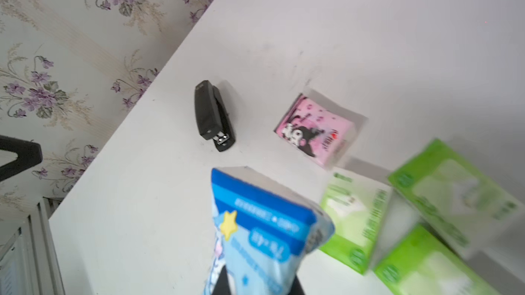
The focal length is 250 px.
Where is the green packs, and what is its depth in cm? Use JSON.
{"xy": [450, 192], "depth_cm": 19.0}
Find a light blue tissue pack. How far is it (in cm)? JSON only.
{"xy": [260, 223], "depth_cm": 7.7}
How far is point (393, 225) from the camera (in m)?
0.224
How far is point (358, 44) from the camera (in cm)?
31.2
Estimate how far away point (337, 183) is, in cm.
23.1
